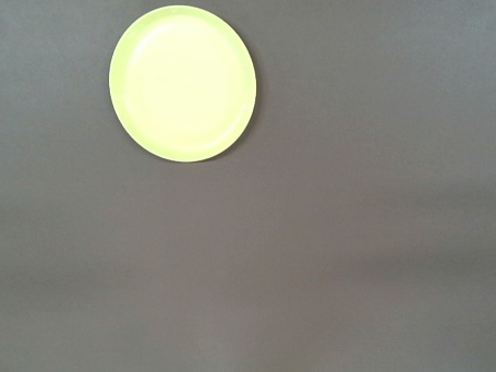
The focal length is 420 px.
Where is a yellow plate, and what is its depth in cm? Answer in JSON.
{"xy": [181, 80], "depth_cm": 53.5}
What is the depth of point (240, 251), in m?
0.614
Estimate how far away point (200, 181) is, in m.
0.582
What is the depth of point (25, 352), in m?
0.689
